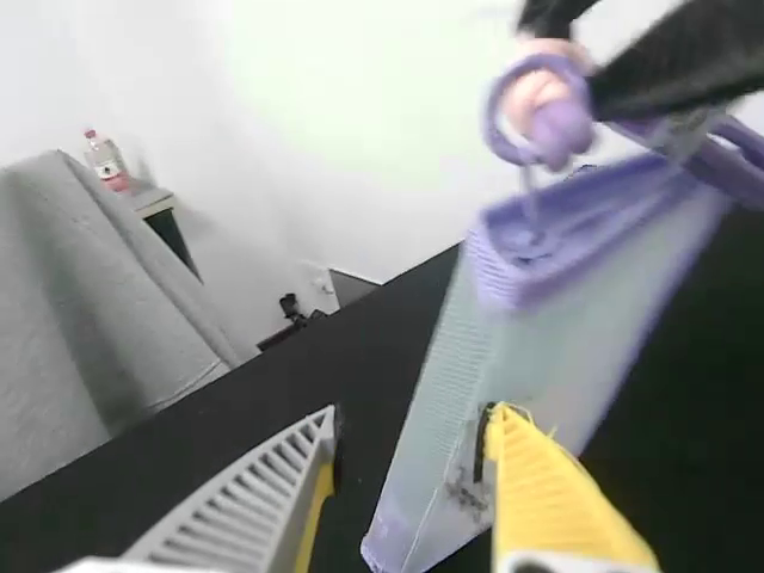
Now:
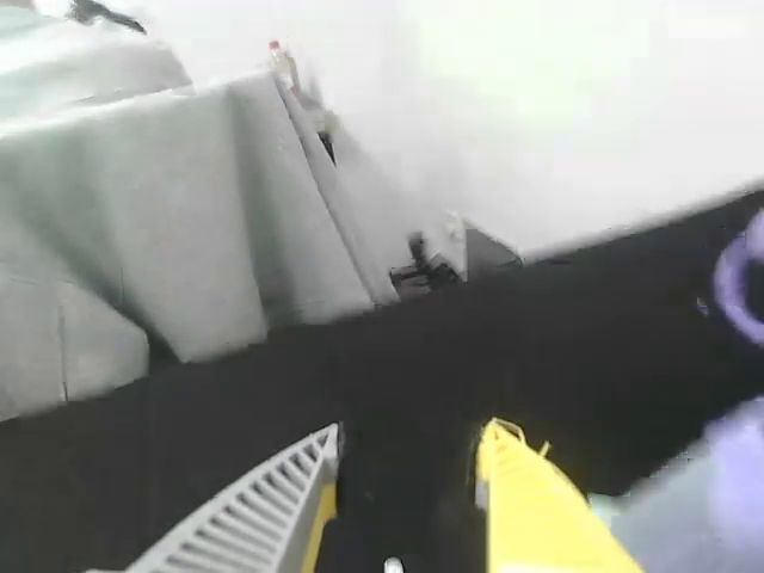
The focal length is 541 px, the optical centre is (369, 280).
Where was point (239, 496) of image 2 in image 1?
on the gripper
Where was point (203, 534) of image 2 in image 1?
on the gripper
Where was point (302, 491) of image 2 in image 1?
on the gripper
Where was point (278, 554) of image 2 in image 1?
on the gripper
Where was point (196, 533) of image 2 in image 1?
on the gripper
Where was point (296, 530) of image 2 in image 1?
on the gripper
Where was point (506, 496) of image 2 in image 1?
on the gripper
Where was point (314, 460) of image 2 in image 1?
on the gripper
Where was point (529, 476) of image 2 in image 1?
on the gripper
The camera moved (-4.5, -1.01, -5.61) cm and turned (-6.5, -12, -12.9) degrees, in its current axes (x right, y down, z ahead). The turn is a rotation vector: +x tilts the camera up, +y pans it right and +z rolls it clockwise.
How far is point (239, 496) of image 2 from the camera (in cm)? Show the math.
Same point in image 1: it moves with the camera, so can't triangulate
Depth by eye: about 10.2 cm
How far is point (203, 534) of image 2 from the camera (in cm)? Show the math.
Same point in image 1: it moves with the camera, so can't triangulate
Depth by eye: about 9.1 cm
